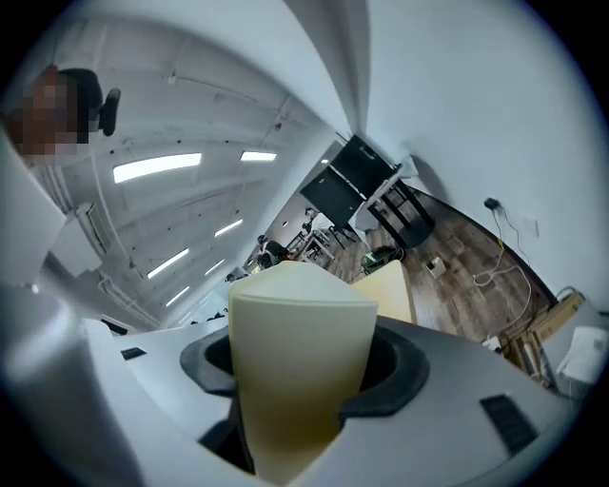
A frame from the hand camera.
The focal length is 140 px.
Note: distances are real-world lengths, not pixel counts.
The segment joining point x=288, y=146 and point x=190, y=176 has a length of 2.99 m.
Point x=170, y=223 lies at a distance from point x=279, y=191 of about 3.46 m.
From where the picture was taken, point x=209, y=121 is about 1.69 m away.
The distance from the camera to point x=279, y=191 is 4.88 m.
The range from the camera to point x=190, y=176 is 2.36 m.
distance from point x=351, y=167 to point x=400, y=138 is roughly 0.56 m
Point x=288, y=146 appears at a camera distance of 4.02 m.
